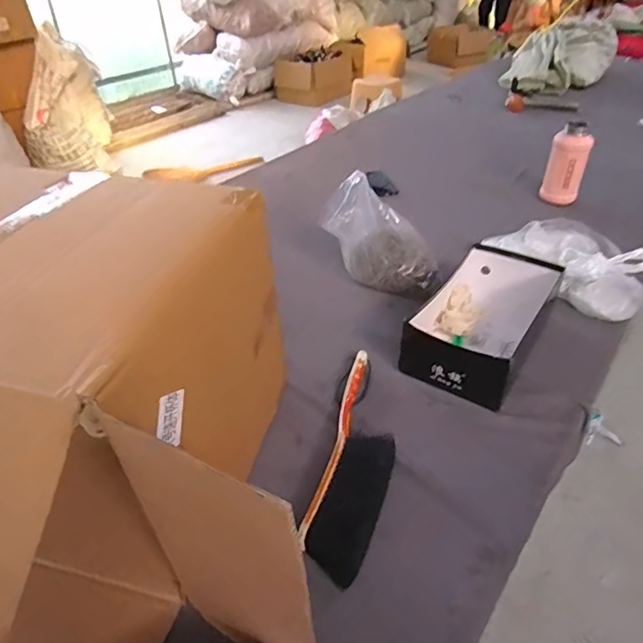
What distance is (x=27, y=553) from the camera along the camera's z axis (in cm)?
34.4

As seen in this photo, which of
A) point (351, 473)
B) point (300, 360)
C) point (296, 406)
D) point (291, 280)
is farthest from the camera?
point (291, 280)

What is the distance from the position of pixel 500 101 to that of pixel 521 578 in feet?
5.304

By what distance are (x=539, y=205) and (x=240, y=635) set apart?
3.928 ft

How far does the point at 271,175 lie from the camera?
4.841ft

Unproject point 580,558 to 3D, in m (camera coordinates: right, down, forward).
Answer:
(0.591, 0.539, 1.133)

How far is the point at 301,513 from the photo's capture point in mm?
616

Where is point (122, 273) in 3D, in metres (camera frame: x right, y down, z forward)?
(-0.206, -0.050, 0.515)

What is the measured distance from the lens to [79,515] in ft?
1.780

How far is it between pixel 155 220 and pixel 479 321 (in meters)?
0.598

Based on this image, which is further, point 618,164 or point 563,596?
point 618,164

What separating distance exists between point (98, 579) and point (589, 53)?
240.7 cm

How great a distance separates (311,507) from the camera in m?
0.613

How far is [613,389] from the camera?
183.0cm

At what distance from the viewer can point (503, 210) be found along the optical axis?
1.332 metres

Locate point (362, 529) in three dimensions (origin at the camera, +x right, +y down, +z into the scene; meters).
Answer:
(0.049, 0.249, 0.597)

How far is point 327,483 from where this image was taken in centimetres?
63.7

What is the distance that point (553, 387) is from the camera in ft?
2.564

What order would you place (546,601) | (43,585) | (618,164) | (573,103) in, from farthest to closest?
(573,103) → (618,164) → (546,601) → (43,585)

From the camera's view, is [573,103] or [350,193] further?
[573,103]

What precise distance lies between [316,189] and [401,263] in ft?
1.974

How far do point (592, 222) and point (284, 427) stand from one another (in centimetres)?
93.2

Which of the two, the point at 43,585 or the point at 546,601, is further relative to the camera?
the point at 546,601
